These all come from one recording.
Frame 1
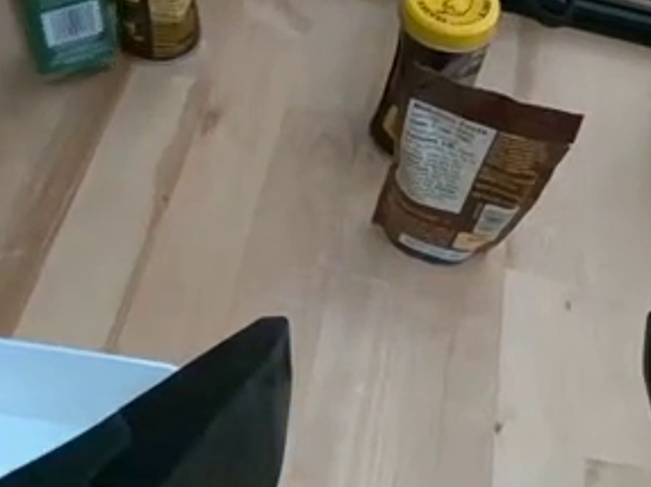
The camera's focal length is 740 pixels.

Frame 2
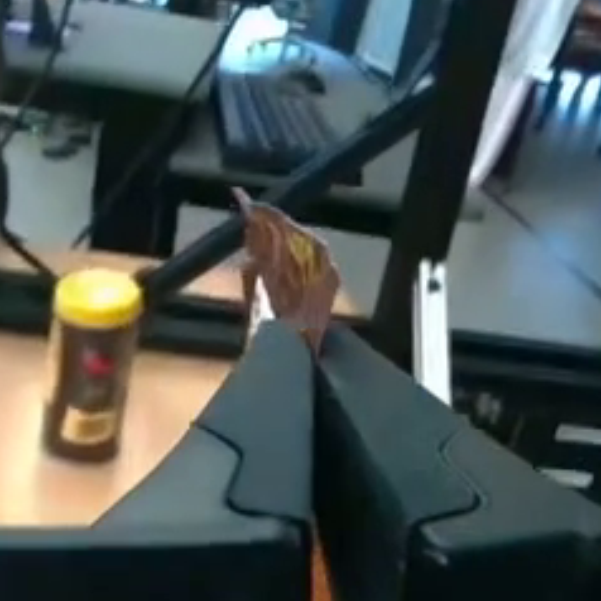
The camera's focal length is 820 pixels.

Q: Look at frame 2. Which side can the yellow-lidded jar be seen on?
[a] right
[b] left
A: [b] left
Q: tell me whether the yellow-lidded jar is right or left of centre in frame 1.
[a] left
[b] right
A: [b] right
